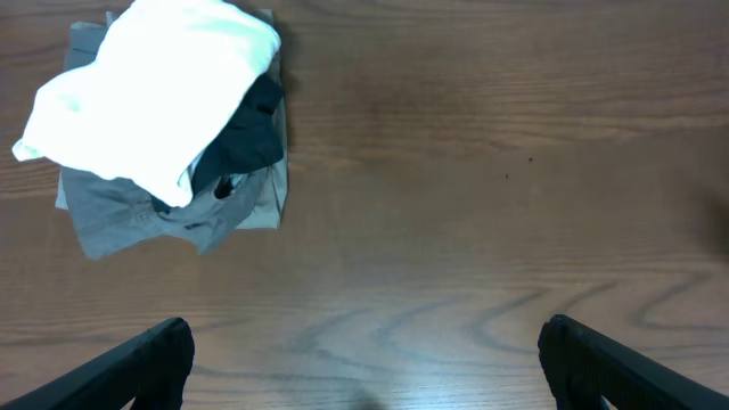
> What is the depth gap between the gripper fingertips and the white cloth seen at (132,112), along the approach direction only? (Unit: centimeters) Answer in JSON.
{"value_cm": 29.4}
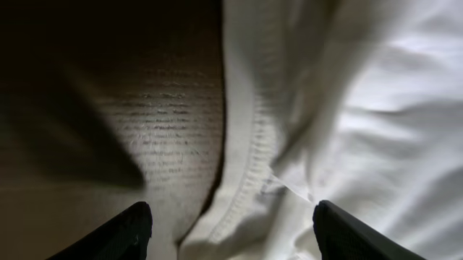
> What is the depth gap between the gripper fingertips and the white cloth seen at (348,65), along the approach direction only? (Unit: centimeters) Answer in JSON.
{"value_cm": 2.3}
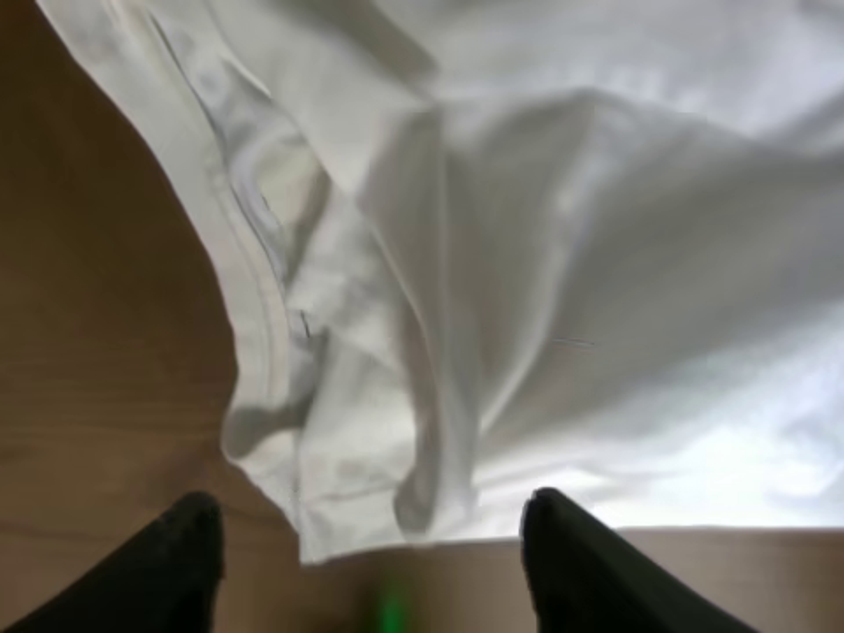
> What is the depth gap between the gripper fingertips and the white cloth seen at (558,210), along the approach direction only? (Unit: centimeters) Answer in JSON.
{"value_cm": 9.3}
